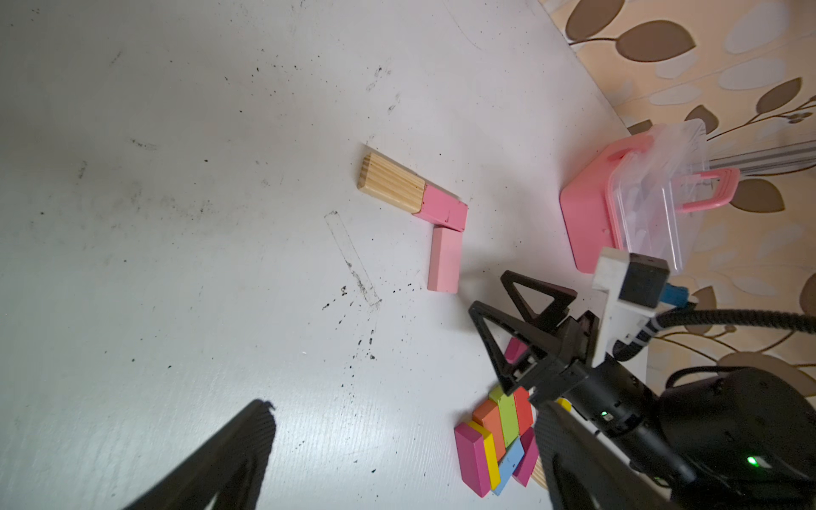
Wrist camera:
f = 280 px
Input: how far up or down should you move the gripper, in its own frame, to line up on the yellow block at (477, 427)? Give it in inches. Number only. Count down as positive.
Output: 8.2
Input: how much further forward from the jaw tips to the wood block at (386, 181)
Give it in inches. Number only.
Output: 7.2
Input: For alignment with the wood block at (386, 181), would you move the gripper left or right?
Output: left
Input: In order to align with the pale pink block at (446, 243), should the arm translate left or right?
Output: right
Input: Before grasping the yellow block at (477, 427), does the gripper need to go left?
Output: No
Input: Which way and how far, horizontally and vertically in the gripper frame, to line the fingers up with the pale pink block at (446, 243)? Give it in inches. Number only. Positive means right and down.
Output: 1.6, 1.2
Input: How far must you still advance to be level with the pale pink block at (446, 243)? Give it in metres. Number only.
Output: 0.195
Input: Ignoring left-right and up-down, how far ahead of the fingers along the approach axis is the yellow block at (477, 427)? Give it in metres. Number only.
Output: 0.134
